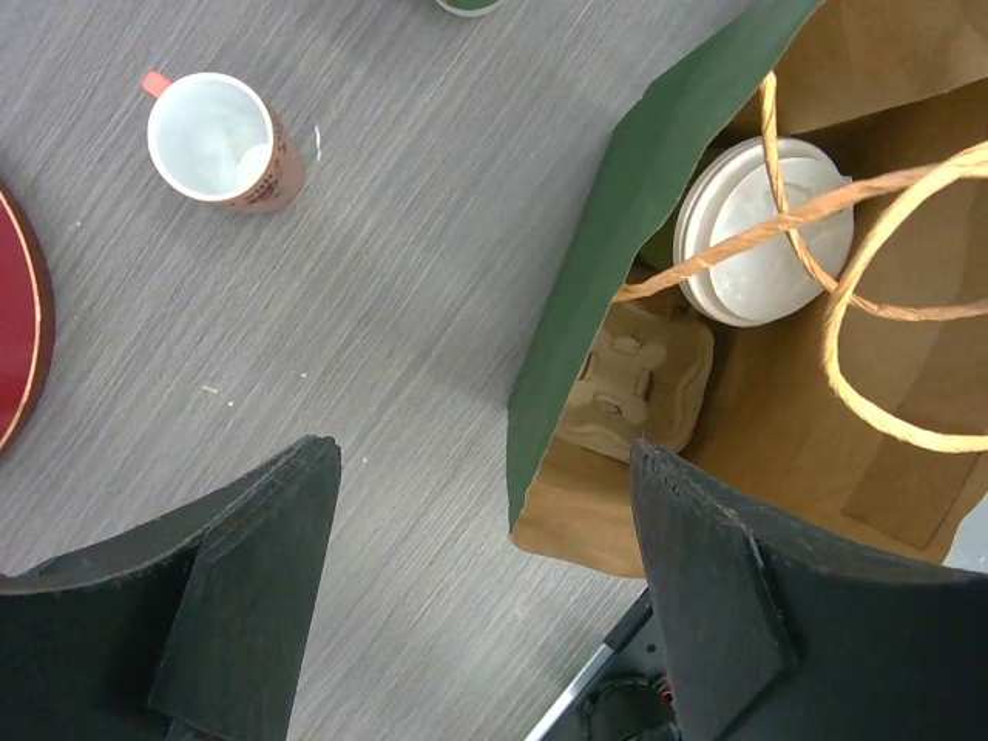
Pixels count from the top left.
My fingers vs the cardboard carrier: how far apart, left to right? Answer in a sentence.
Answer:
The side-to-side move that centers the gripper on the cardboard carrier is 163 mm to the right.
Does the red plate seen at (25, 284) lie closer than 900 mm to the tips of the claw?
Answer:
Yes.
